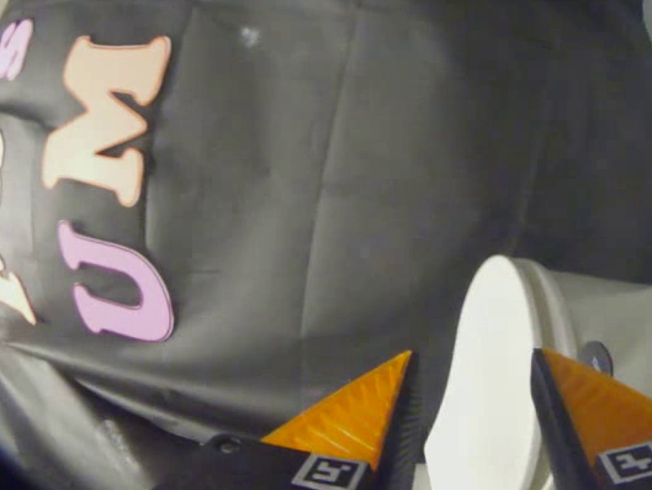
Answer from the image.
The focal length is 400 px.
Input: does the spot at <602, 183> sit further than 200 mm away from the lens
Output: yes
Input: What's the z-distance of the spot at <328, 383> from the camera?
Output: 710 mm
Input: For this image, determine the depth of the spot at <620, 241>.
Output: 482 mm
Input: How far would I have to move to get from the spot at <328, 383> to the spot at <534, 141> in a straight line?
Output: 599 mm
